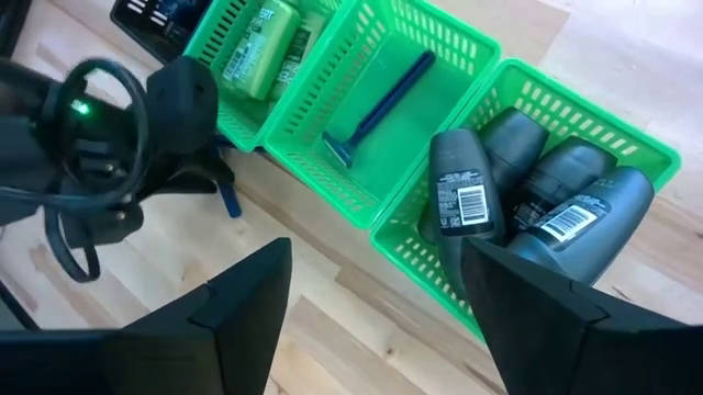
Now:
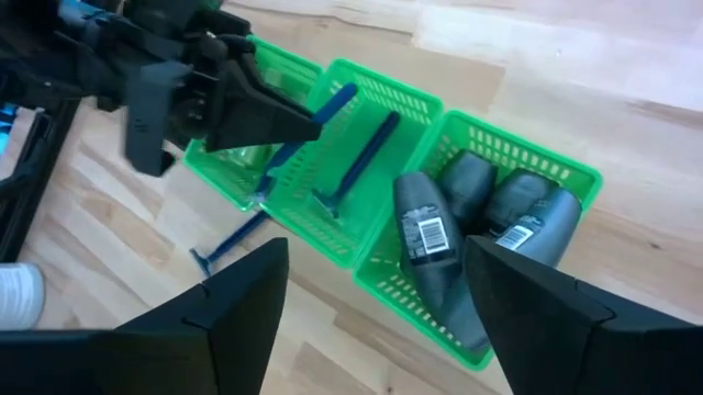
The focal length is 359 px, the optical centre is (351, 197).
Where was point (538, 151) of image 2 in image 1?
[609, 121]
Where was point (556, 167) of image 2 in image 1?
[622, 141]
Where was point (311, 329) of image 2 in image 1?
[310, 283]
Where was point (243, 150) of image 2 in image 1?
[244, 78]
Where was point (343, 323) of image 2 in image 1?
[346, 280]
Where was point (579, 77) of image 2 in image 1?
[658, 34]
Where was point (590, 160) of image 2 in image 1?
[649, 135]
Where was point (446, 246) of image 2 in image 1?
[485, 218]
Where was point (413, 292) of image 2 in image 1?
[430, 258]
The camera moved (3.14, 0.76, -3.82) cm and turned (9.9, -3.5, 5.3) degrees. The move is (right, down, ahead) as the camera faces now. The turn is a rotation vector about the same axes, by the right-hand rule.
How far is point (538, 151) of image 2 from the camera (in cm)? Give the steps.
In image 1: (609, 121)
Lens distortion: small
Without the rotation = (609, 121) rotated by (-9.9, 3.5, -5.3) degrees = (630, 157)
Parallax in x = 630 − 538 = 92 px
Pixels from centre = 630 − 351 = 279 px
Depth = (focal length × move right − pixels from centre × move ahead) / parallax = (359 × 3.14 − 279 × (-3.82)) / 92 = (1127.26 − (-1065.78)) / 92 = 2193.04 / 92 = 23.8 cm
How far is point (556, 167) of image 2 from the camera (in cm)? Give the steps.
In image 1: (622, 141)
Lens distortion: small
Without the rotation = (622, 141) rotated by (-9.9, 3.5, -5.3) degrees = (649, 176)
Parallax in x = 649 − 556 = 93 px
Pixels from centre = 649 − 351 = 298 px
Depth = (focal length × move right − pixels from centre × move ahead) / parallax = (359 × 3.14 − 298 × (-3.82)) / 93 = (1127.26 − (-1138.36)) / 93 = 2265.62 / 93 = 24.4 cm
